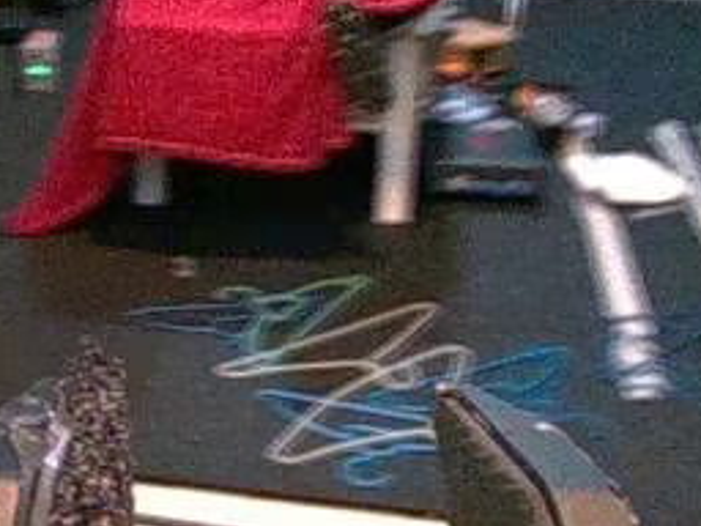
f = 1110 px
Operator: How far from point (x=614, y=346) is point (x=376, y=99)? Use centimetres. Reply in plain English.
Robot: Roughly 47cm in a straight line.
Operator: How far from point (x=414, y=47) is point (x=313, y=434)? Use centimetres. Reply in plain English.
Robot: Roughly 67cm in a straight line.
Operator: How far from point (x=94, y=382) is point (x=316, y=436)? Use centimetres. Reply in plain English.
Robot: Roughly 131cm in a straight line.
Operator: Is point (x=414, y=47) less than 100cm away from where the picture was taken? (Y/N)
Robot: N
Operator: Please tell me whether point (x=376, y=99) or point (x=532, y=447) is farther from the camera. Reply in plain English.
Robot: Point (x=376, y=99).
Operator: What's nearer the camera in this picture, point (x=614, y=346) or point (x=316, y=436)? Reply in plain English.
Robot: Point (x=316, y=436) is closer.
Operator: Estimate the camera's range to point (x=94, y=382). Use centimetres. Reply in plain English.
Robot: Somewhere near 10cm.
Operator: In this picture, how far from the camera is point (x=313, y=434)? Use centimetres. Reply in plain English.
Robot: The camera is 140cm from point (x=313, y=434).
